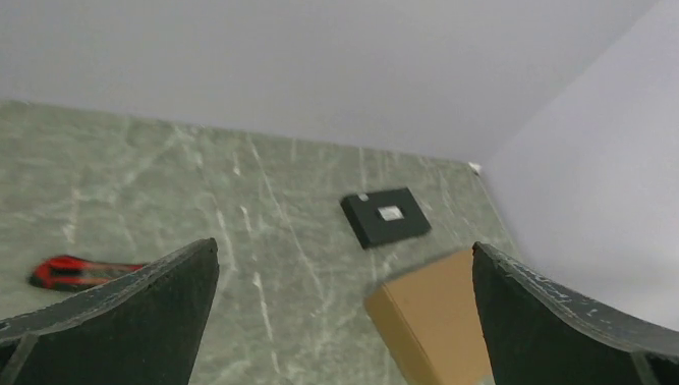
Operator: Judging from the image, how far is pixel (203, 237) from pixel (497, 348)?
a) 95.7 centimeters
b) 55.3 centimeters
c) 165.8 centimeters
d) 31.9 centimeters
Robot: b
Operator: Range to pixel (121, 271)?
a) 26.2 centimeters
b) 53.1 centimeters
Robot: b
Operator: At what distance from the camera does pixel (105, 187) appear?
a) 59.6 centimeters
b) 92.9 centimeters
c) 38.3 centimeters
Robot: a
